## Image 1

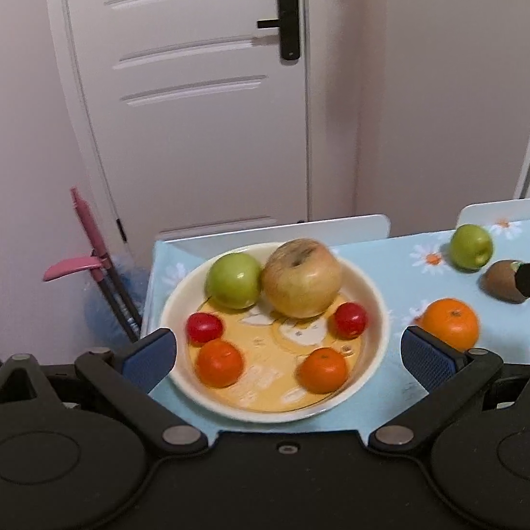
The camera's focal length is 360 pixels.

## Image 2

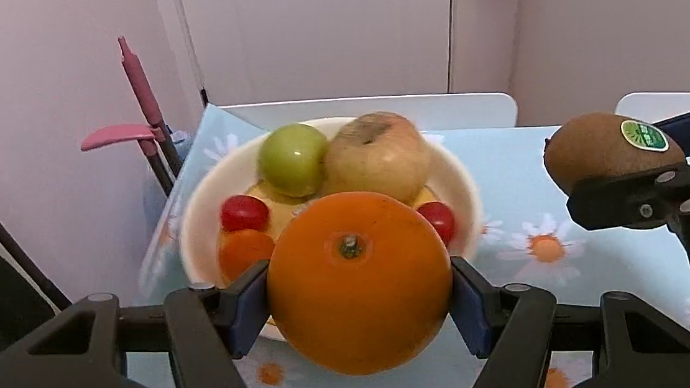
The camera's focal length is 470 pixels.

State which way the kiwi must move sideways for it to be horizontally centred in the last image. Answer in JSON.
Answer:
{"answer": "left"}
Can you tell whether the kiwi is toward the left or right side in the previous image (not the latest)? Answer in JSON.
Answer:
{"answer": "right"}
